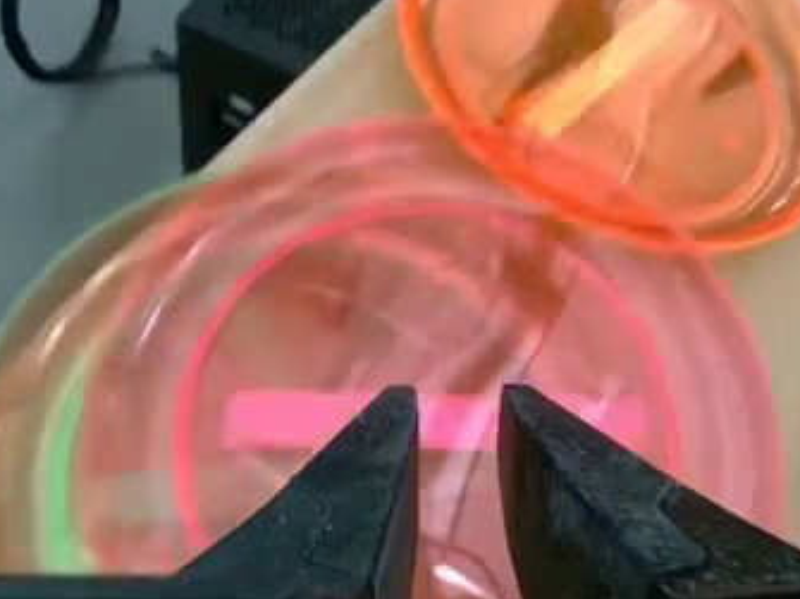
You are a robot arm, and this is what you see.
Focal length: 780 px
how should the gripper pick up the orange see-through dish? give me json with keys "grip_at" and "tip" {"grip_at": "the outer rim", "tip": "pinch it gently and lift slowly, minding the dish it overlaps in view"}
Would a 1 in advance of the TCP along its approach vector fall short of the pink plate at (x=438, y=433)? (Y/N) Y
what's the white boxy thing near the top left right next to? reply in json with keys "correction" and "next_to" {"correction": "the boxy thing is black, not white", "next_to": "the edge of the tan surface"}
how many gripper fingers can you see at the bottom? two fingers
